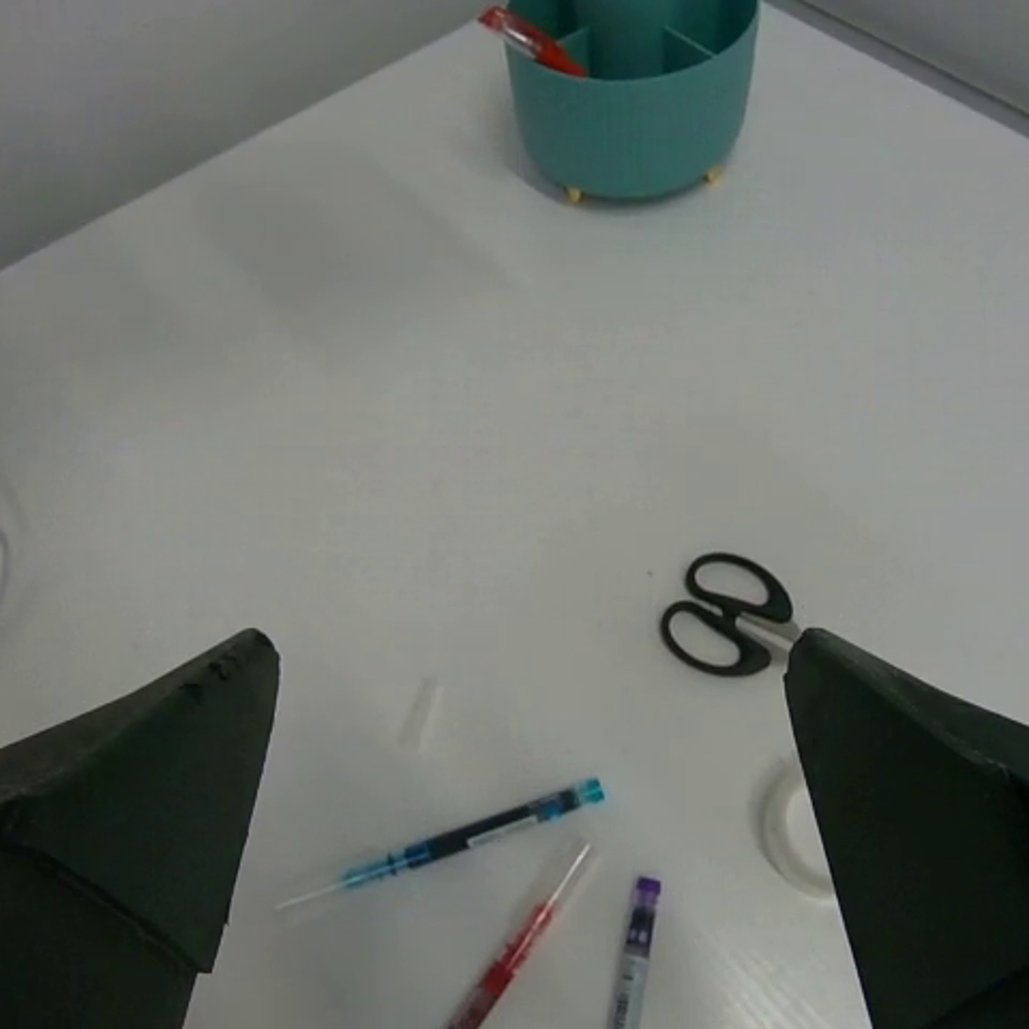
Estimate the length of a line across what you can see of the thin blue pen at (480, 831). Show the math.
Physical span ≈ 14.0 cm
Endpoints: (278, 904), (601, 789)
Span in the image = √((601 − 278)² + (904 − 789)²) = 343 px
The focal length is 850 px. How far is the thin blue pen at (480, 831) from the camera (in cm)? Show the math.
Depth = focal length × physical span ÷ span in the image = 850 × 14.0 ÷ 343 = 34.7 cm
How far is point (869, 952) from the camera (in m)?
0.113
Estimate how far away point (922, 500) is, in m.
0.408
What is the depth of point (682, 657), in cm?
37.5
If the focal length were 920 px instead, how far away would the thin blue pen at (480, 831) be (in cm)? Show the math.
Depth = focal length × physical span ÷ span in the image = 920 × 14.0 ÷ 343 = 37.6 cm
